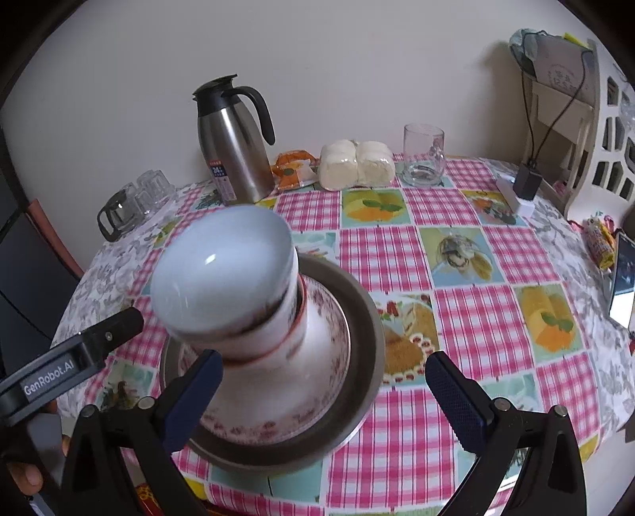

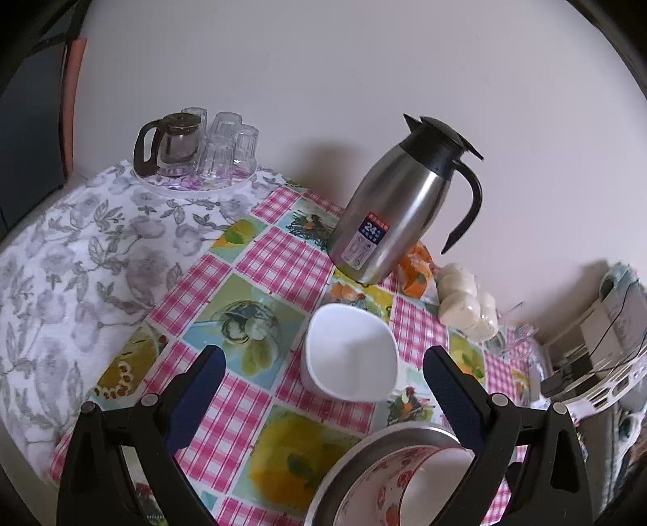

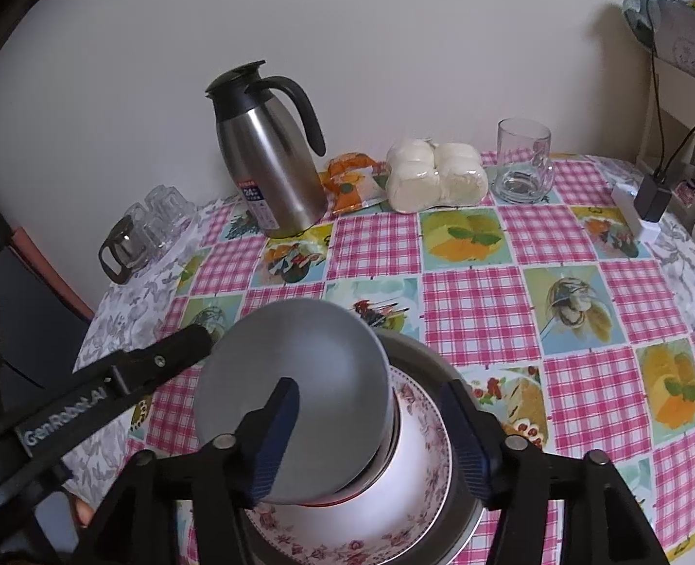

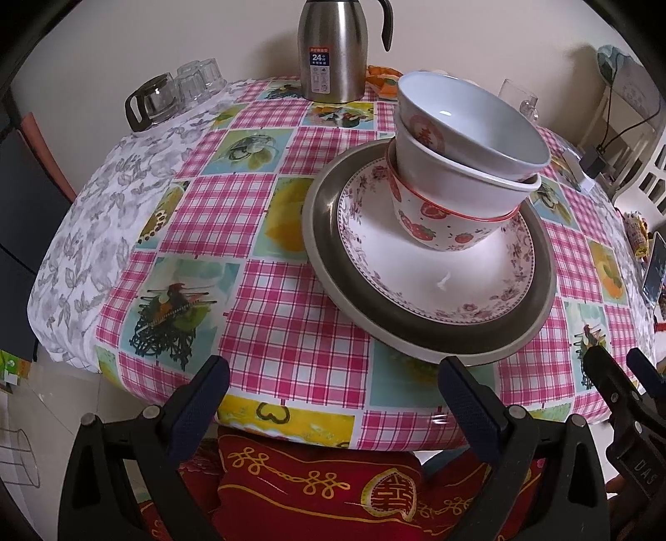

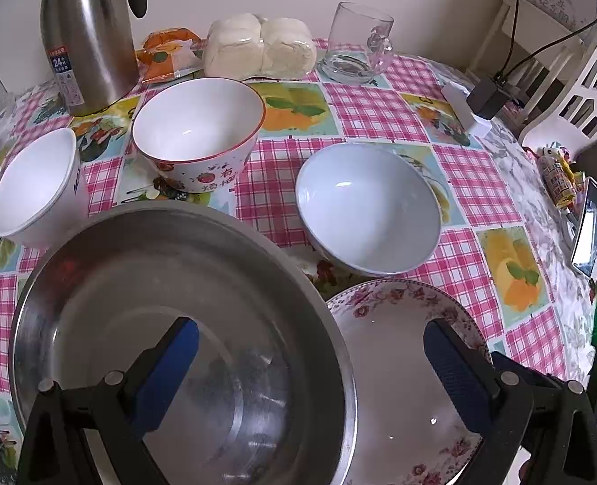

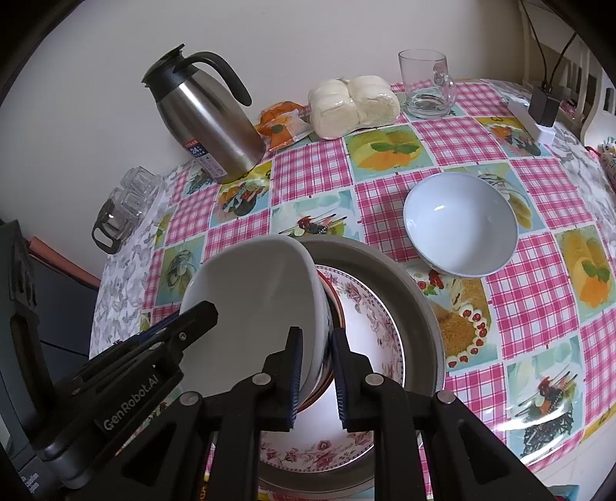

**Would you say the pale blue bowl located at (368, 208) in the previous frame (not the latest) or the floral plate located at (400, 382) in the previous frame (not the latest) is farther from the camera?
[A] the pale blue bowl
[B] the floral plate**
A

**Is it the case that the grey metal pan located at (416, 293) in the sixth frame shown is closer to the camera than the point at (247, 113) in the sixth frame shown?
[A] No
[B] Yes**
B

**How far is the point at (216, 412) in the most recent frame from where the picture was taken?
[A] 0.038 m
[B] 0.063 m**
B

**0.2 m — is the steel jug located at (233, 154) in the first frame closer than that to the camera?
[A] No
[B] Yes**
A

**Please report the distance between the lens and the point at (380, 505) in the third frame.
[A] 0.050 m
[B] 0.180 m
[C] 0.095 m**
B

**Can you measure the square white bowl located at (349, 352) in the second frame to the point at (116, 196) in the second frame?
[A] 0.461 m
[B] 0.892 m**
A

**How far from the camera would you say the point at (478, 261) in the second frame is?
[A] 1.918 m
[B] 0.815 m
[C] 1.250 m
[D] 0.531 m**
D

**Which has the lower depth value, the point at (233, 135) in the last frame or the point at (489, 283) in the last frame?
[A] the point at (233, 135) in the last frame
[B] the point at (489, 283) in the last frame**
B

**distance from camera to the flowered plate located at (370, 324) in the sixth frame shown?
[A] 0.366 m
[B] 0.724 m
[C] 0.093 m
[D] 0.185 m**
D

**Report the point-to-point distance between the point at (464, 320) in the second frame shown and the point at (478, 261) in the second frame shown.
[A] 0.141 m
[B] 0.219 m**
B

